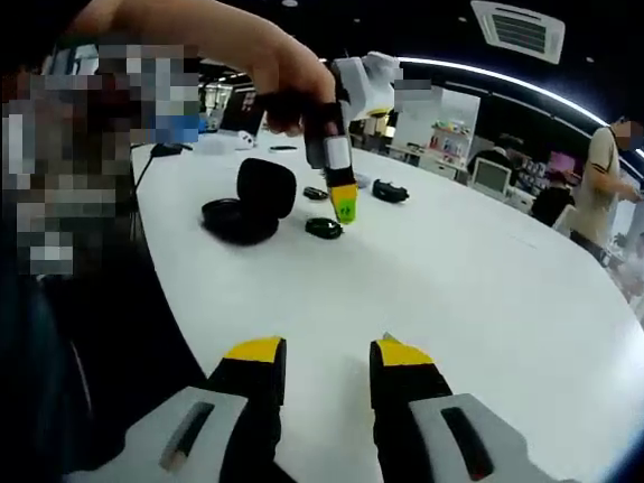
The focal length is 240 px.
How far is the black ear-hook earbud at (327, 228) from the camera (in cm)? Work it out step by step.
Physical span ≈ 4.2 cm
Opposite edges: (306, 222), (341, 233)
Span in the image = √((341 - 306)² + (233 - 222)²) = 37 px
Depth = focal length × physical span / span in the image = 240 × 4.2 / 37 = 27.2 cm
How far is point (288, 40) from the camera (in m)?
0.159
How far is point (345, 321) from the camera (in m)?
0.154
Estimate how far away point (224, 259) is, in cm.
18.8
